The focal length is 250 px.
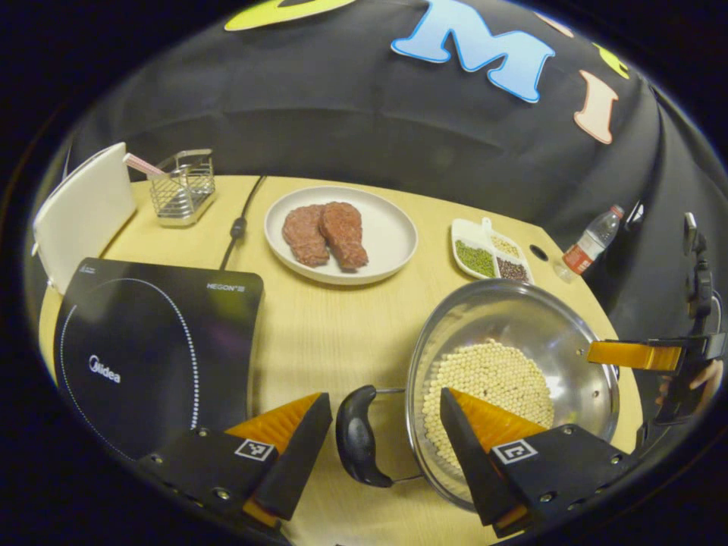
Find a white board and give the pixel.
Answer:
[83,212]

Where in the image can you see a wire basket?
(183, 188)

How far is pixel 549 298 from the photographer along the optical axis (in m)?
0.224

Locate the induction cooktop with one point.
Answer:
(153, 349)

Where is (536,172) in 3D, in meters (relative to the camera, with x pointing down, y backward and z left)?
(-0.320, -0.484, -0.461)

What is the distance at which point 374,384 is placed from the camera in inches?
7.92

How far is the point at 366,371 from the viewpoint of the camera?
20.9 centimetres

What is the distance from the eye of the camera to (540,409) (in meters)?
0.180

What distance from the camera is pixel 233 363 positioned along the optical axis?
144 mm

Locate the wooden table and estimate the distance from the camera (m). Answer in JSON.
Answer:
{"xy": [327, 334], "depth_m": 0.231}

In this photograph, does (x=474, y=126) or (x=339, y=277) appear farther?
(x=474, y=126)

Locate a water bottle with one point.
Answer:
[591, 243]

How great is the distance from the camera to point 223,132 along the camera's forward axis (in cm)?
37.6

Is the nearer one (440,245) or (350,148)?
(440,245)

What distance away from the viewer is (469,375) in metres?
0.208

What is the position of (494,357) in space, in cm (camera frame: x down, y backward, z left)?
(10.9, -22.9, -14.5)

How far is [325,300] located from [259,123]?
0.447 metres

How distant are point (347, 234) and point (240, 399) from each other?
246 millimetres

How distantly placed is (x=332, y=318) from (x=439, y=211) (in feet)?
1.203

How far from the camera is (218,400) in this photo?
12.0 centimetres

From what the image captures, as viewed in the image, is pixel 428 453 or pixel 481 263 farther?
pixel 481 263

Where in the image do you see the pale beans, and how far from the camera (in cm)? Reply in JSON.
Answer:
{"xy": [491, 383], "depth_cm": 20.5}

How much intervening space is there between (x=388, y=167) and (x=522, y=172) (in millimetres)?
365
